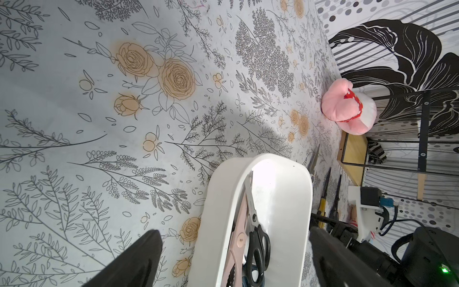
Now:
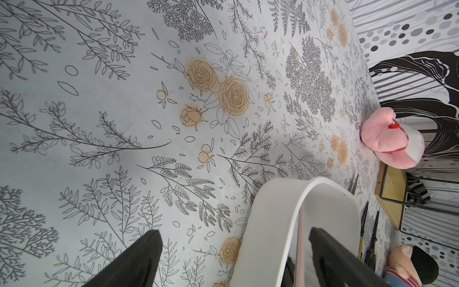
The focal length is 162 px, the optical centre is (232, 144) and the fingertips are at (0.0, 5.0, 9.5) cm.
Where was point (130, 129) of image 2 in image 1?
[52, 126]
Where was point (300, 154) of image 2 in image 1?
[258, 132]
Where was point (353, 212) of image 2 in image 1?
[305, 181]
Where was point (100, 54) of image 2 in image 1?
out of view
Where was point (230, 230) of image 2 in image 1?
[189, 211]
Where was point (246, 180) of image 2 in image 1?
[201, 163]
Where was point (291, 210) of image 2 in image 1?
[233, 189]
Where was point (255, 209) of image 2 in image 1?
[211, 189]
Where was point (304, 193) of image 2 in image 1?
[246, 171]
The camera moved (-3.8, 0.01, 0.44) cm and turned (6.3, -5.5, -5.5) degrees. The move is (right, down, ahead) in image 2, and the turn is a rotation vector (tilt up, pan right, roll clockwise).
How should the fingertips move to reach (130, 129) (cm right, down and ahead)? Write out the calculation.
In image 1: (52, 126)
Lens distortion: small
Corrected for the turn = (52, 126) rotated by (-6.3, 5.5, 5.5) degrees = (87, 130)
Parallax in x = 87 - 130 = -43 px
Pixels from centre = 87 - 232 = -145 px
Depth = (focal length × move right - pixels from centre × move ahead) / parallax = (162 × (-3.8) - (-145) × 0.44) / (-43) = (-615.6 - (-63.8)) / (-43) = -551.8 / (-43) = 12.8 cm
Right of the camera = (x - centre x) × depth / focal length = (130 - 232) × 12.8 / 162 = -8.1 cm
Down from the camera = (y - centre y) × depth / focal length = (129 - 144) × 12.8 / 162 = -1.2 cm
From the fingertips = (right, down, depth) - fingertips = (-8.1, -1.2, 12.8) - (0.0, 5.0, 9.5) = (-8.1, -6.2, 3.3) cm
Between the fingers? no
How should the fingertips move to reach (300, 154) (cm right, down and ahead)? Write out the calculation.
In image 1: (258, 132)
Lens distortion: small
Corrected for the turn = (258, 132) rotated by (-6.3, 5.5, 5.5) degrees = (274, 153)
Parallax in x = 274 - 300 = -26 px
Pixels from centre = 274 - 232 = 42 px
Depth = (focal length × move right - pixels from centre × move ahead) / parallax = (162 × (-3.8) - 42 × 0.44) / (-26) = (-615.6 - 18.48) / (-26) = -634.08 / (-26) = 24.4 cm
Right of the camera = (x - centre x) × depth / focal length = (300 - 232) × 24.4 / 162 = 10.2 cm
Down from the camera = (y - centre y) × depth / focal length = (154 - 144) × 24.4 / 162 = 1.5 cm
From the fingertips = (right, down, depth) - fingertips = (10.2, 1.5, 24.4) - (0.0, 5.0, 9.5) = (10.2, -3.5, 14.9) cm
Between the fingers? no
